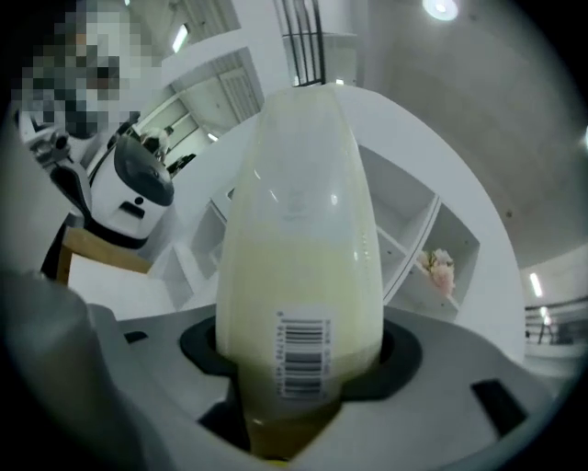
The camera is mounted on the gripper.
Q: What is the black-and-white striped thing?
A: A barcode label
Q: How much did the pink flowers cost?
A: Can't tell from the photo
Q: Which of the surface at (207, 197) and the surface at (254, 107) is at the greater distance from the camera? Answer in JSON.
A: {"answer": "surface at (254, 107)"}
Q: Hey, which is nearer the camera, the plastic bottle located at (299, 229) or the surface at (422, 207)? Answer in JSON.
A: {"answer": "plastic bottle located at (299, 229)"}
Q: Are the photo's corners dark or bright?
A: Dark
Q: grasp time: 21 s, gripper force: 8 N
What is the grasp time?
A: 21 s
